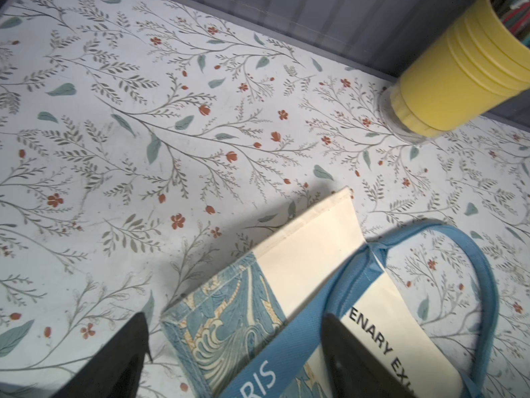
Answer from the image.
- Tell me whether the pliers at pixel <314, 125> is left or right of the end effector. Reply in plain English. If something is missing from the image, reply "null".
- null
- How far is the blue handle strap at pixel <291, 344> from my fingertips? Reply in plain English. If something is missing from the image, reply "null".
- Around 6.1 inches to the blue handle strap at pixel <291, 344>.
